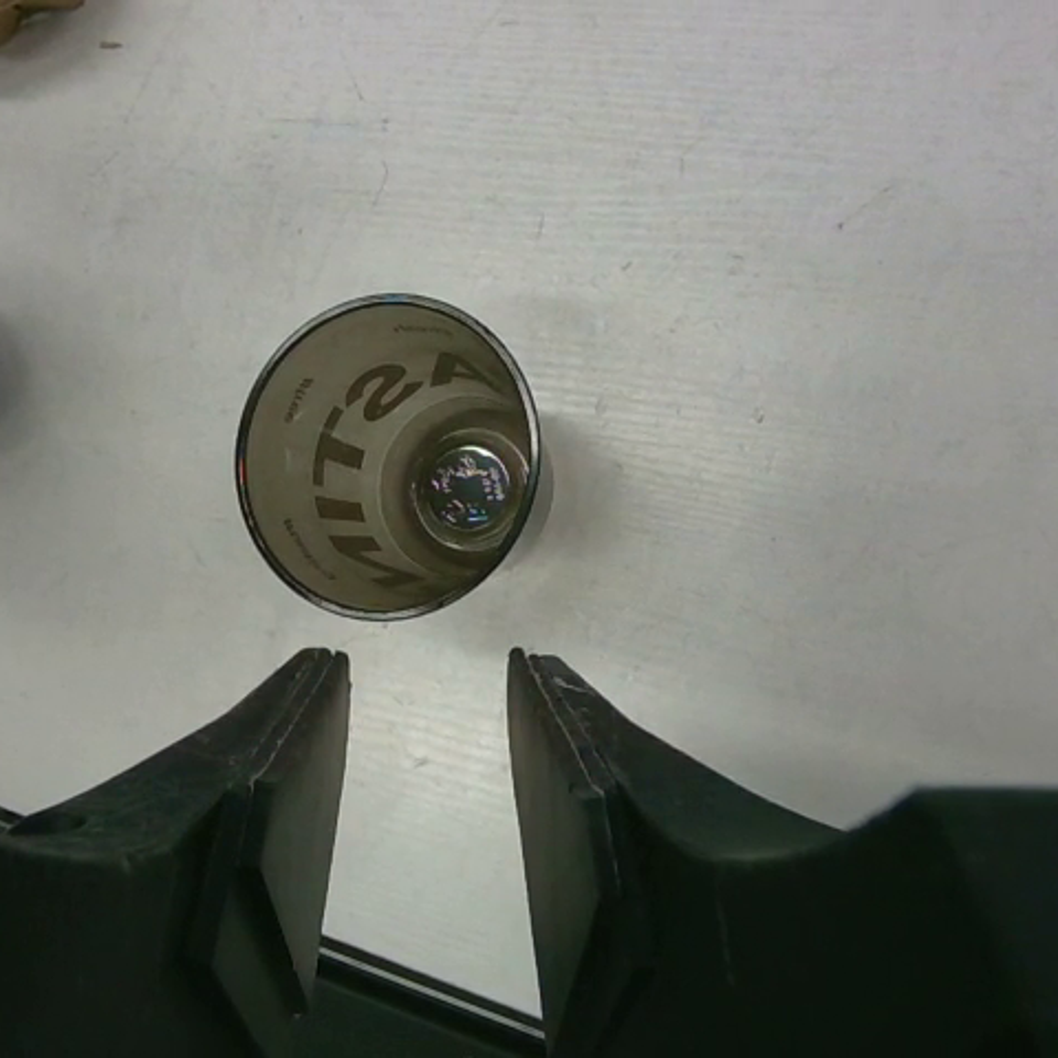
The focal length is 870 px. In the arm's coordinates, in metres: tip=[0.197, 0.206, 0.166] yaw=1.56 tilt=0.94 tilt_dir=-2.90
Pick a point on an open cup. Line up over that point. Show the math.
Open cup: at (386, 463)
Spot straight below the gripper: (570, 595)
Offset right in the picture ≈ -0.065 m
Offset up in the picture ≈ 0.047 m
Picture right, in the arm's axes = (cos(yaw), sin(yaw)) = (cos(1.56), sin(1.56)) = (0.011, 1.000)
Picture up, in the arm's axes = (-sin(yaw), cos(yaw)) = (-1.000, 0.011)
Move = offset right * picture right + offset up * picture up = -0.065 * (0.011, 1.000) + 0.047 * (-1.000, 0.011) = (-0.048, -0.064) m
Goal = tip + move = (0.197, 0.206) + (-0.048, -0.064) = (0.149, 0.142) m
Distance to move = sqrt((-0.048)^2 + (-0.064)^2) = 0.080 m
Lined up already (within 0.02 m)? 0.080 >= 0.02, so no
